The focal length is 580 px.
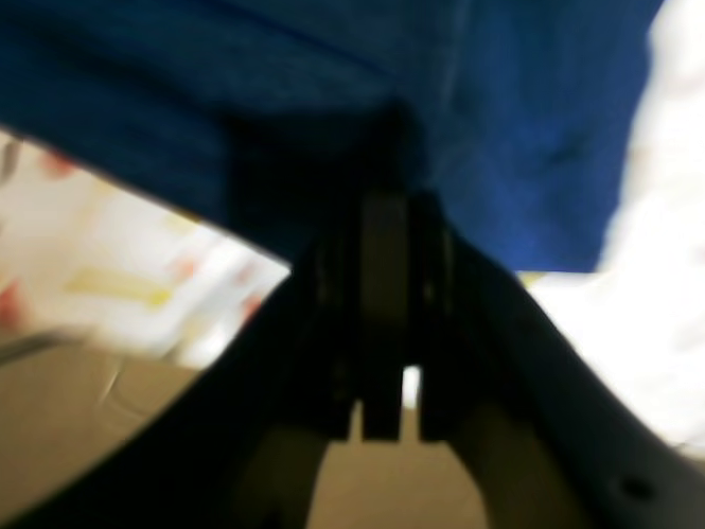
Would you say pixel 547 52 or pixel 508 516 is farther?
pixel 547 52

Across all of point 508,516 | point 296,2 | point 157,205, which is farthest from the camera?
point 157,205

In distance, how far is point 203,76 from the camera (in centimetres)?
15.1

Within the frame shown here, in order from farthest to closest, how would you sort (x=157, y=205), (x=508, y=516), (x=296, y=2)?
(x=157, y=205) → (x=296, y=2) → (x=508, y=516)

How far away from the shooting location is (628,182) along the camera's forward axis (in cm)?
18.0

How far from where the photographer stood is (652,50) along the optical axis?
0.163 m

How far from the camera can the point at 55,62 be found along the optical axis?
0.153 metres

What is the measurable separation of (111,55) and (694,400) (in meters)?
0.227

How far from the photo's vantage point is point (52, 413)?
110.2cm

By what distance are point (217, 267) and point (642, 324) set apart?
150 millimetres

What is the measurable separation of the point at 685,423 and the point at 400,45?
181mm

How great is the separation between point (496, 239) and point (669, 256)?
72mm

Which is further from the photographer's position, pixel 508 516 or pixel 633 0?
pixel 633 0

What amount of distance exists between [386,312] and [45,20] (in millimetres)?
119

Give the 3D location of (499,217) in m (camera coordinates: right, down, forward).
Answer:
(0.043, -0.013, 0.166)

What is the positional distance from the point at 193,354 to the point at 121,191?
0.058 meters

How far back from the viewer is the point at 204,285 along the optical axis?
193 millimetres

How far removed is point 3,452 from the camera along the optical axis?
3.711 feet

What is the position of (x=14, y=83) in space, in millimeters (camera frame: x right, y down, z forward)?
(-86, -46, 157)

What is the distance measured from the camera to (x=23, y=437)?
44.11 inches

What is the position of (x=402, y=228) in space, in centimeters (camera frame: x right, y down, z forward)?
(0.9, -0.6, 9.8)

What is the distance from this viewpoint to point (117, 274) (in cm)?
19.2

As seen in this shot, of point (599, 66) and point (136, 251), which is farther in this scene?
point (136, 251)
